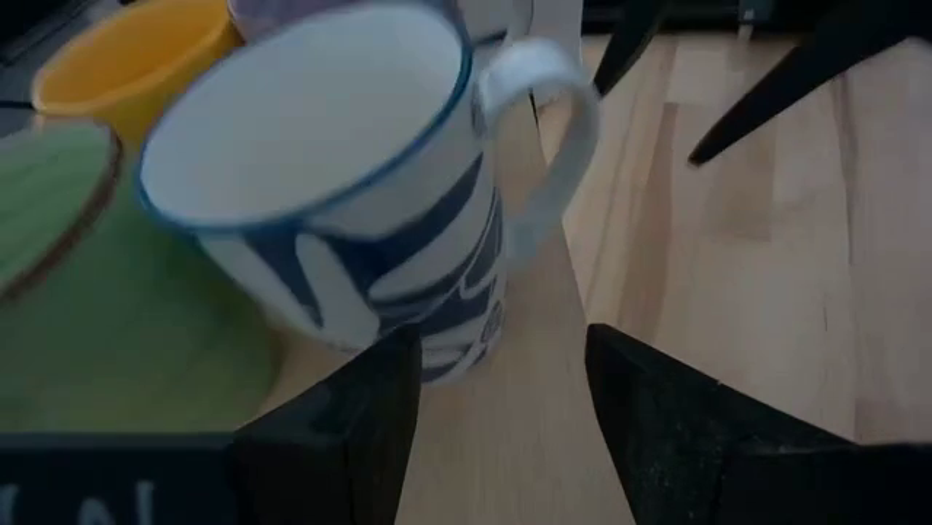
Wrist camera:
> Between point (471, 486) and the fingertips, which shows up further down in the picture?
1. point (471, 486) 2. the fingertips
1
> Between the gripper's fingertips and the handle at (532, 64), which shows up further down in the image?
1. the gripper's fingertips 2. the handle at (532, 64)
1
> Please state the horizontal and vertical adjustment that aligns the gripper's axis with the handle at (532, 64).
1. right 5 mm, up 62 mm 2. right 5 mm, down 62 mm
1
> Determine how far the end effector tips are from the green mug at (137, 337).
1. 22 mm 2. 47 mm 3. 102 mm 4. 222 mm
3
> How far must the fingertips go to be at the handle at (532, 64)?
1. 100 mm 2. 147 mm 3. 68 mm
3
